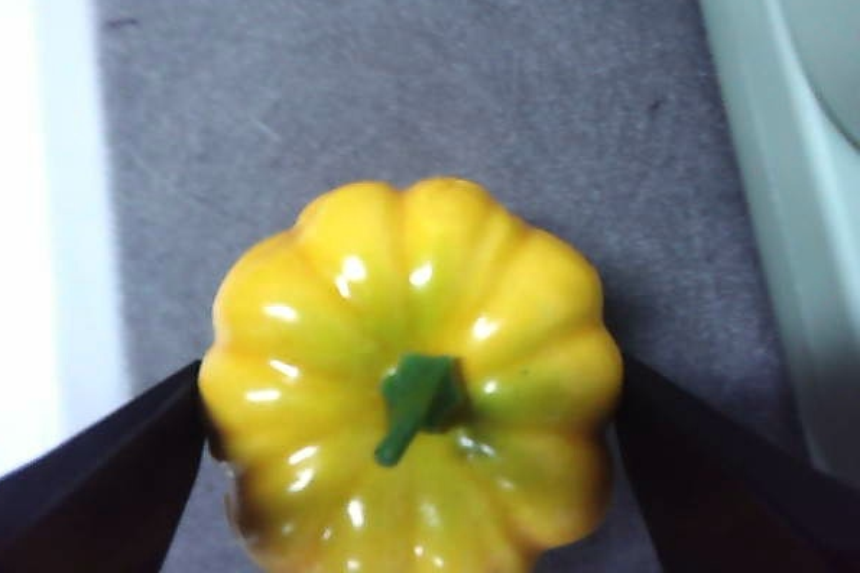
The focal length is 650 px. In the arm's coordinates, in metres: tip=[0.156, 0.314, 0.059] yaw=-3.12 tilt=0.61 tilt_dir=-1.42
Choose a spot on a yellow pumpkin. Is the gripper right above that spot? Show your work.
Yellow pumpkin: at (412, 372)
Going straight down, the gripper lands at: (414, 380)
Error right in the picture ≈ 0.002 m
Error up in the picture ≈ 0.001 m
Picture right, in the arm's axes = (cos(yaw), sin(yaw)) = (cos(-3.12), sin(-3.12)) = (-1.000, -0.022)
Picture up, in the arm's axes = (-sin(yaw), cos(yaw)) = (0.022, -1.000)
Move = error right × picture right + error up × picture up = 0.002 × (-1.000, -0.022) + 0.001 × (0.022, -1.000) = (-0.002, -0.001) m
Goal = tip + move = (0.156, 0.314) + (-0.002, -0.001) = (0.154, 0.313) m
Length of the move = √((-0.002)² + (-0.001)²) = 0.002 m
Lined up (within 0.02 m)? 0.002 < 0.02, so yes
